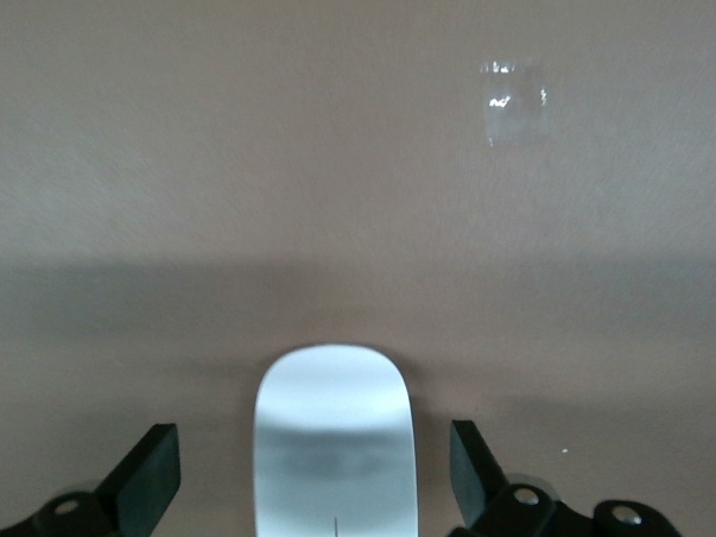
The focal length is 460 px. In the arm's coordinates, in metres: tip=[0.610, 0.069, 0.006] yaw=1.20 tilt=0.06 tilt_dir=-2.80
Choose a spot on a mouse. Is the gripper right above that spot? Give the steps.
Mouse: pixel (336, 440)
Going straight down, the gripper lands at: (320, 416)
Error right in the picture: about 0.006 m
Error up in the picture: about -0.010 m
Picture right, in the arm's axes = (cos(yaw), sin(yaw)) = (cos(1.20), sin(1.20)) = (0.362, 0.932)
Picture up, in the arm's axes = (-sin(yaw), cos(yaw)) = (-0.932, 0.362)
Move = error right * picture right + error up * picture up = 0.006 * (0.362, 0.932) + (-0.010) * (-0.932, 0.362) = (0.011, 0.002) m
Target = tip + move = (0.610, 0.069) + (0.011, 0.002) = (0.621, 0.071) m
Length of the move = sqrt(0.011^2 + 0.002^2) = 0.011 m
Lined up (within 0.02 m)? 0.011 < 0.02, so yes
